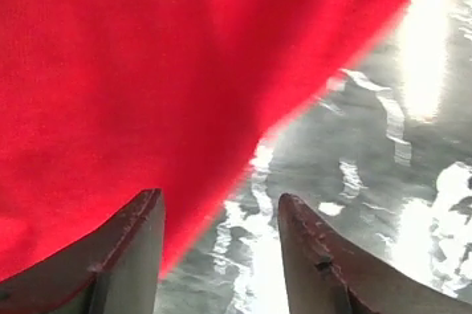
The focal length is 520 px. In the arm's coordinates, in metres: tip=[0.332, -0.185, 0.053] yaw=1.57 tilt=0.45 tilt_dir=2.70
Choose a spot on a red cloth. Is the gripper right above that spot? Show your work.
Red cloth: at (64, 15)
Going straight down, the gripper lands at: (199, 147)
Gap right in the image ≈ -0.040 m
Gap up in the image ≈ 0.048 m
Image right, in the arm's axes = (cos(yaw), sin(yaw)) = (cos(1.57), sin(1.57)) = (0.001, 1.000)
Image up, in the arm's axes = (-sin(yaw), cos(yaw)) = (-1.000, 0.001)
Move = gap right * image right + gap up * image up = -0.040 * (0.001, 1.000) + 0.048 * (-1.000, 0.001) = (-0.048, -0.040) m
New position = tip + move = (0.332, -0.185) + (-0.048, -0.040) = (0.284, -0.225) m
Length of the move = sqrt((-0.048)^2 + (-0.040)^2) = 0.062 m
Lined up (within 0.02 m)? 0.062 >= 0.02, so no
